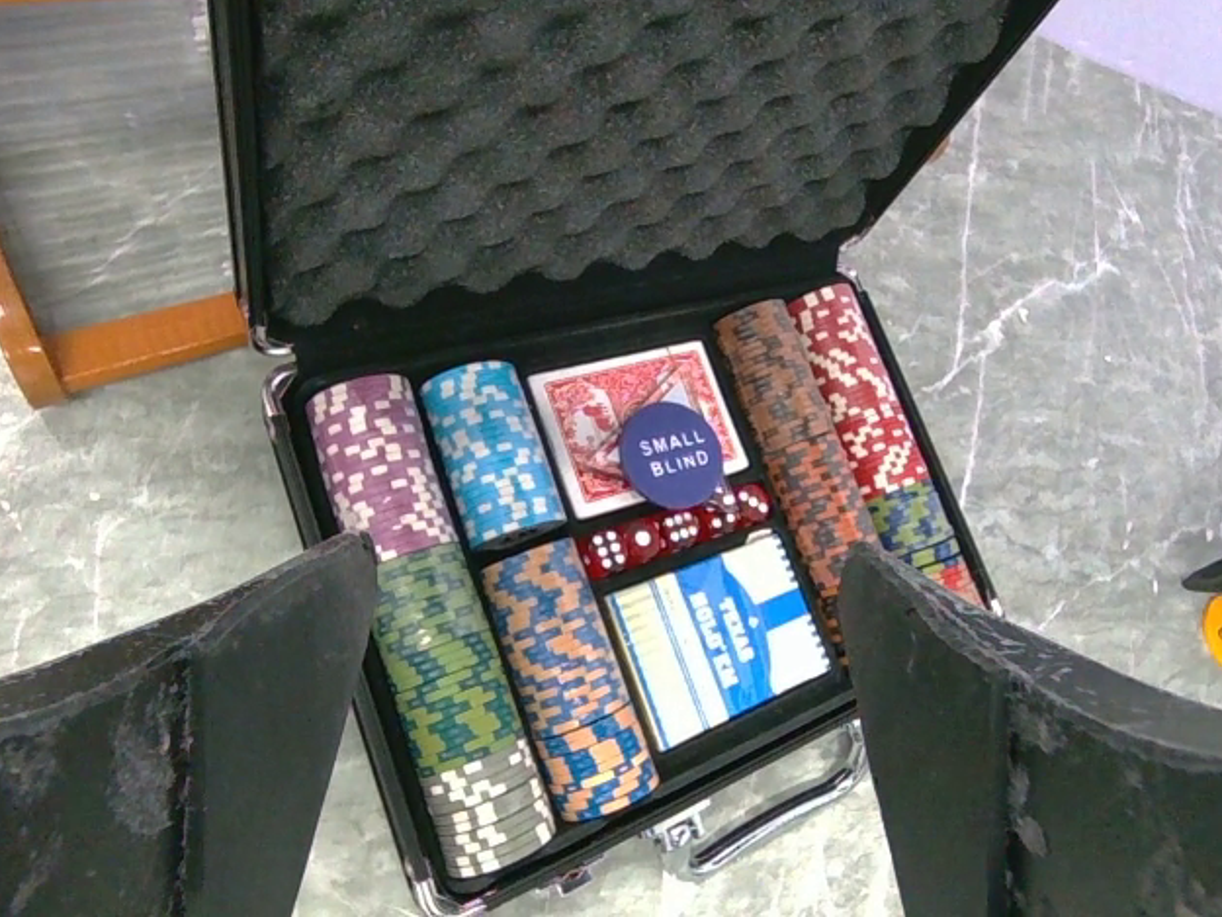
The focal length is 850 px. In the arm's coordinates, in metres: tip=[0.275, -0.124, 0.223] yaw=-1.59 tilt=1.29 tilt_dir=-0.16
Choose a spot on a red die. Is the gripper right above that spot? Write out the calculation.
Red die: pixel (601, 546)
Going straight down, the gripper lands at: (413, 658)
Error right in the picture ≈ 0.073 m
Error up in the picture ≈ 0.051 m
Picture right, in the arm's axes = (cos(yaw), sin(yaw)) = (cos(-1.59), sin(-1.59)) = (-0.019, -1.000)
Picture up, in the arm's axes = (-sin(yaw), cos(yaw)) = (1.000, -0.019)
Move = error right * picture right + error up * picture up = 0.073 * (-0.019, -1.000) + 0.051 * (1.000, -0.019) = (0.050, -0.074) m
Goal = tip + move = (0.275, -0.124) + (0.050, -0.074) = (0.325, -0.198) m
Distance to move = sqrt(0.050^2 + (-0.074)^2) = 0.089 m
Lined up (within 0.02 m)? 0.089 >= 0.02, so no
